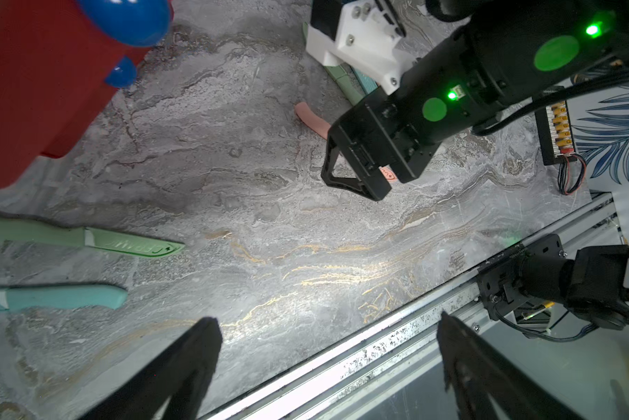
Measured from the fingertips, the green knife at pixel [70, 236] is 27.9 centimeters away.
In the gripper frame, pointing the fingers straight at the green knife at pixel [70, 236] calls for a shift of 24.7 centimeters left and 4.3 centimeters down.
